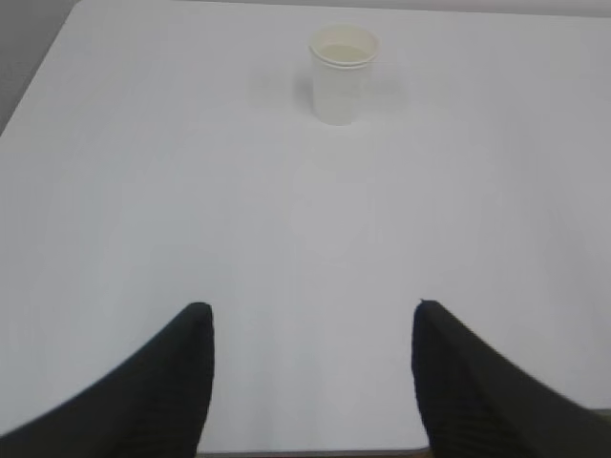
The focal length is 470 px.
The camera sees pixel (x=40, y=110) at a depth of 528 mm.
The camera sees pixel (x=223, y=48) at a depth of 621 mm.
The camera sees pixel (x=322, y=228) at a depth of 441 mm.
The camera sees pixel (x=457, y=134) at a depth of 534 mm.
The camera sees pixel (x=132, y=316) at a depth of 378 mm.
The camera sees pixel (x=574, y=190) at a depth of 484 mm.
